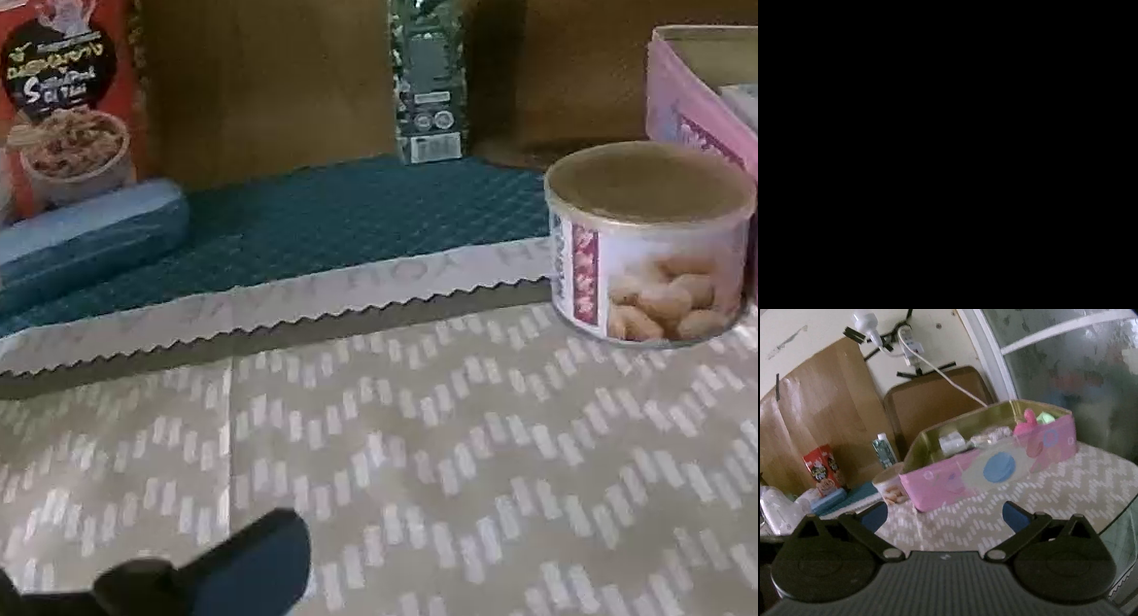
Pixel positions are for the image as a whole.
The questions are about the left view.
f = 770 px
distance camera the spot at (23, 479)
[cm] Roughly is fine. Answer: 27 centimeters.
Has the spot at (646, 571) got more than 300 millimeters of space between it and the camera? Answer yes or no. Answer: no
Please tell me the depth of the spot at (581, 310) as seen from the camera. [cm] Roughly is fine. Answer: Estimated at 29 centimeters.
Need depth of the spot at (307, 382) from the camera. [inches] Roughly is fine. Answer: 12 inches or so.
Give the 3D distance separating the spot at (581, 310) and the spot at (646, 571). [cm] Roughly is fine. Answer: The distance is about 12 centimeters.
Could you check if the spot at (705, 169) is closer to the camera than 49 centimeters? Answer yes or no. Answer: yes
